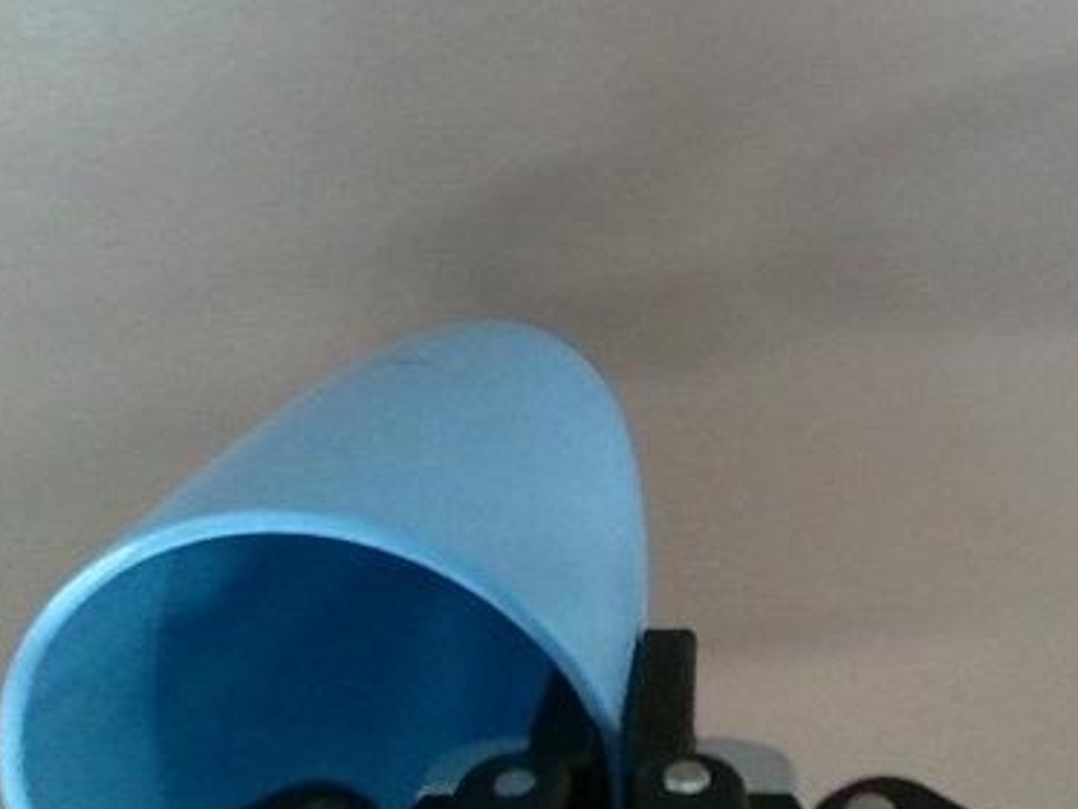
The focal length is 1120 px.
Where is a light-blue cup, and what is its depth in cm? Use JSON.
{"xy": [359, 599], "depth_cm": 21.6}
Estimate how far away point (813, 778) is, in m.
0.392
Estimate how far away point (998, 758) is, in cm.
37.8
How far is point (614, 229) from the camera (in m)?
0.326
